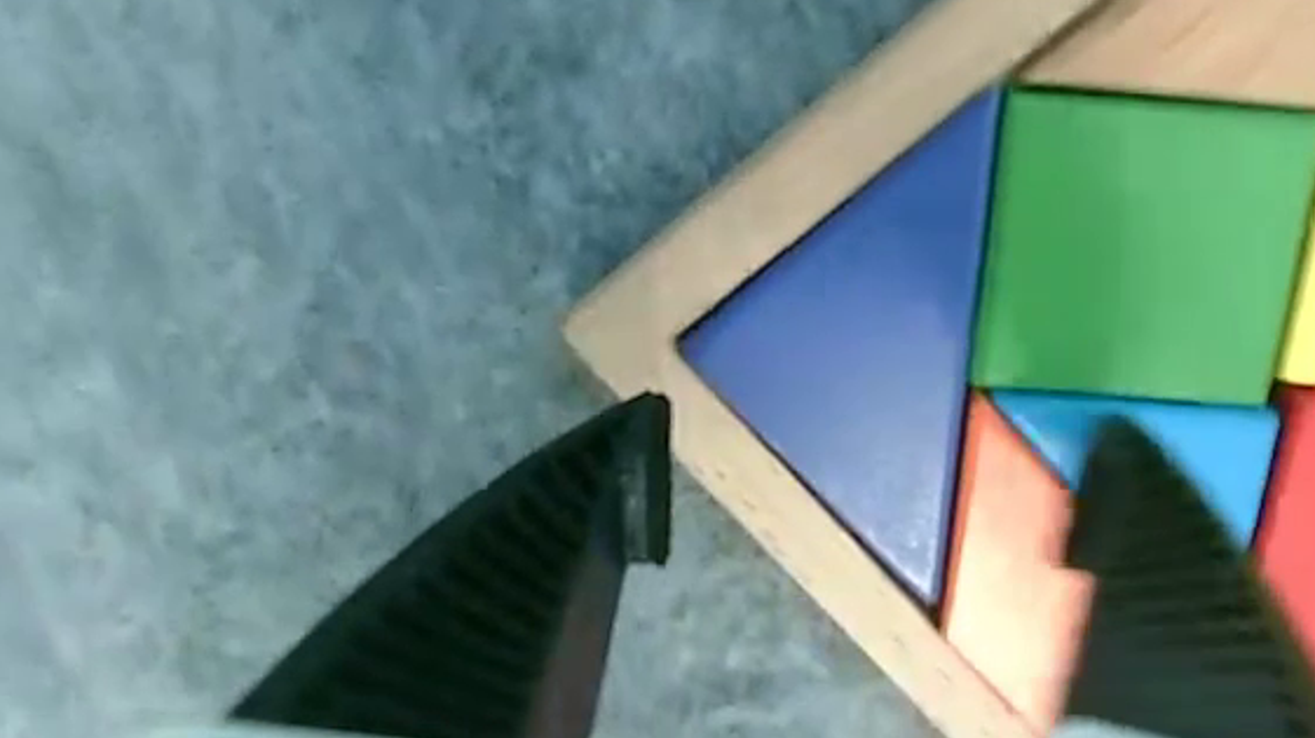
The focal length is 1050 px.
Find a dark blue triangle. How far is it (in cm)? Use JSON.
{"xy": [854, 336], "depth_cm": 12.5}
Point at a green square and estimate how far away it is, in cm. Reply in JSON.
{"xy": [1147, 240], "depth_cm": 12.0}
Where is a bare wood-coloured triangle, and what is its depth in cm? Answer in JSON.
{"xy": [1229, 17], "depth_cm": 11.4}
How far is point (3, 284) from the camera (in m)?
0.134
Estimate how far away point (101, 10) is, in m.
0.125
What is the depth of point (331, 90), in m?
0.127
